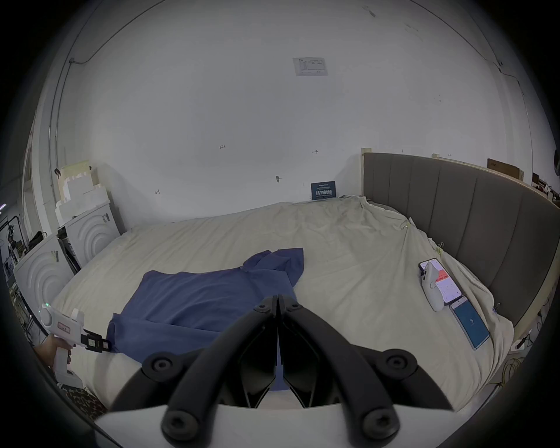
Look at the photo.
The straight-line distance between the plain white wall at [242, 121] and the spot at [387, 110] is 106.0 cm.
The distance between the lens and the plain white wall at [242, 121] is 93.3 cm.
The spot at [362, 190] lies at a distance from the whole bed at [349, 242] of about 63.3 cm.
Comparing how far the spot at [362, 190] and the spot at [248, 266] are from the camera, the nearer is the spot at [248, 266].
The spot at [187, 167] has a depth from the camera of 103.4 cm.
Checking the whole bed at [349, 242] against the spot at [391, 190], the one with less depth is the whole bed at [349, 242].
